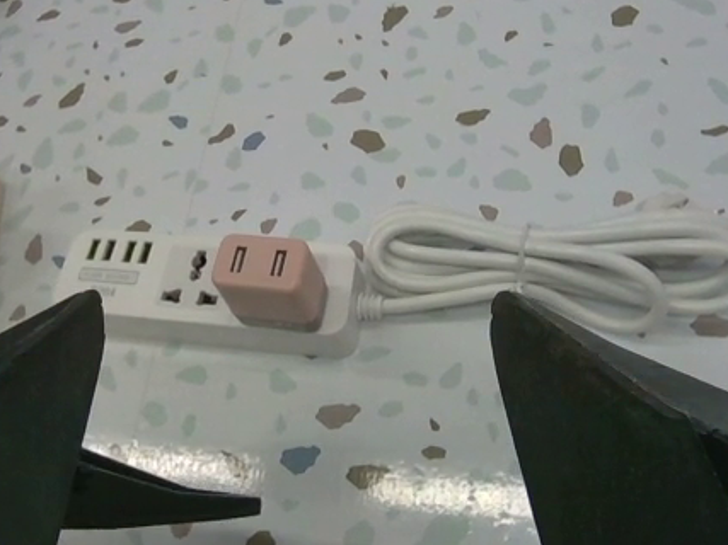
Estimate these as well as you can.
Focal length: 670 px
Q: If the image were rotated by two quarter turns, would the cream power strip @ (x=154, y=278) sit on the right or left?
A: right
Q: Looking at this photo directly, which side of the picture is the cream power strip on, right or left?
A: left
